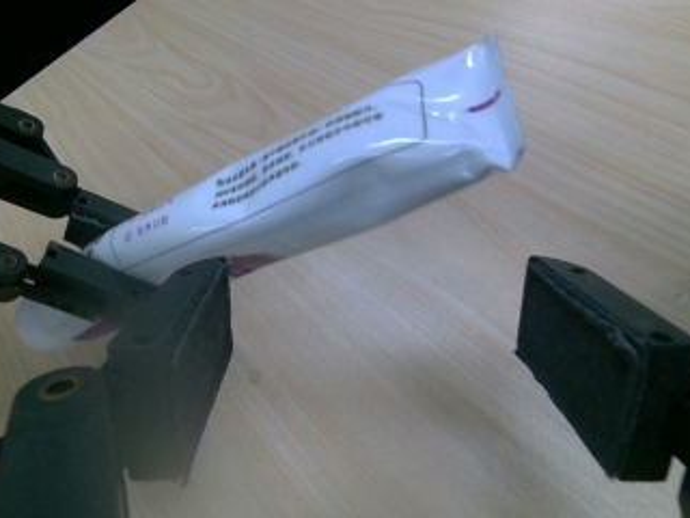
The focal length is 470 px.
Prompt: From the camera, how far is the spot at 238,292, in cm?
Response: Roughly 22.4 cm

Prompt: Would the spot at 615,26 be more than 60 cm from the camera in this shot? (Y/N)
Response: N

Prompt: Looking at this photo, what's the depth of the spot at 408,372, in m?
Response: Roughly 0.180 m

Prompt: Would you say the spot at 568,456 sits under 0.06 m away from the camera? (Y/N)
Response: N

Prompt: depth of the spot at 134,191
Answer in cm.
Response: Roughly 29.2 cm

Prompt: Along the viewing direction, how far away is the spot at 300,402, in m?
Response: Roughly 0.185 m

